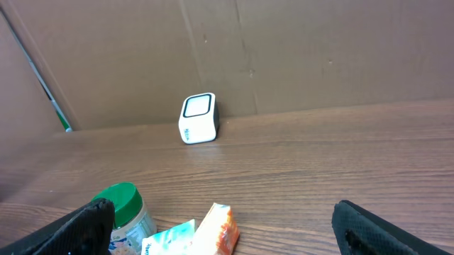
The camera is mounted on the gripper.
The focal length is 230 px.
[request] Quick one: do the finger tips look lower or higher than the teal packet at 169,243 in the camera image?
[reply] higher
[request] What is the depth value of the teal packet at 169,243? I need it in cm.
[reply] 28.0 cm
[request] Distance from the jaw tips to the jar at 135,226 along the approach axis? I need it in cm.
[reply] 13.3 cm
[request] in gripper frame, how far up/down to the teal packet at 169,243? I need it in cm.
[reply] down by 17.5 cm
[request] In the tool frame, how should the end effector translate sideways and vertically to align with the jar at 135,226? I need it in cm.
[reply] left by 11.2 cm, then down by 15.8 cm
